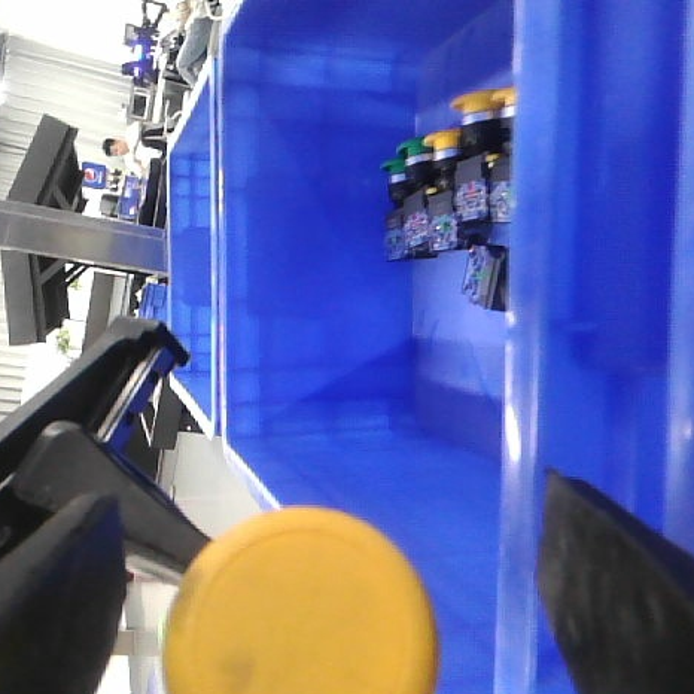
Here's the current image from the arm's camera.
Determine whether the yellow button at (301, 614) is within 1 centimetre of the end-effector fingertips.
No.

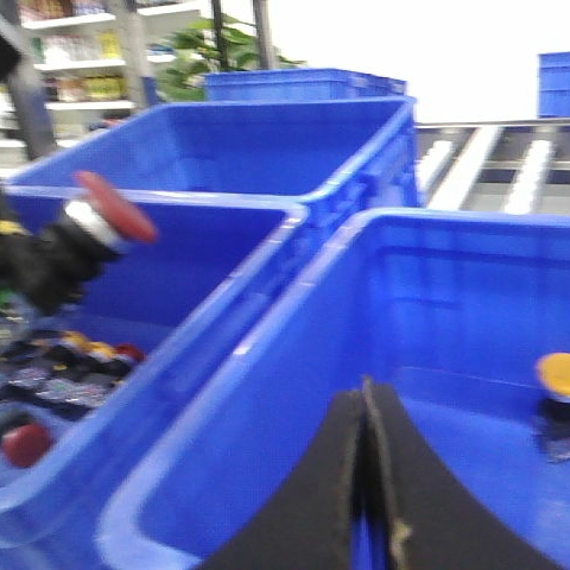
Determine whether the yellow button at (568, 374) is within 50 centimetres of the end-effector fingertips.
Yes.

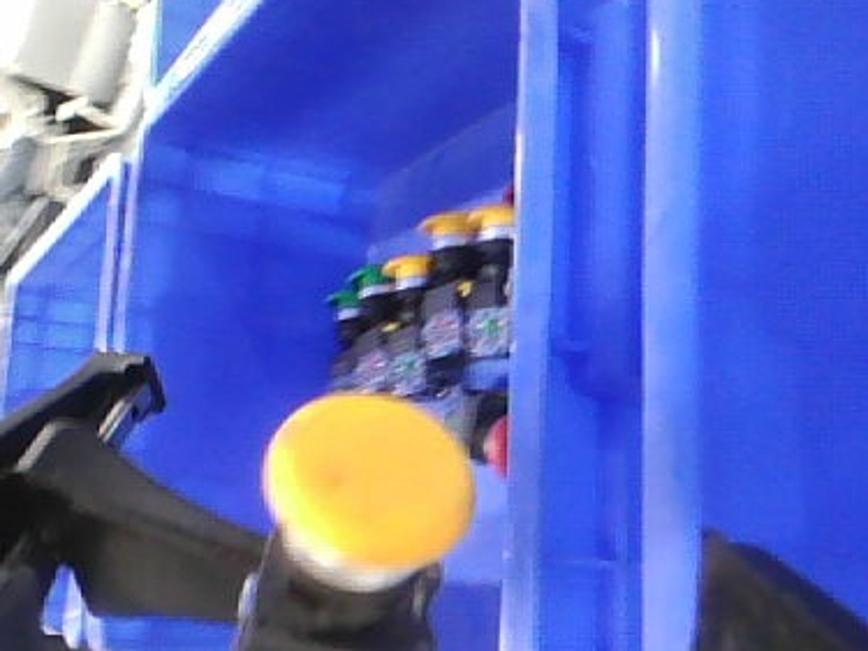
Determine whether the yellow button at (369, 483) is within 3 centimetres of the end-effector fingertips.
No.

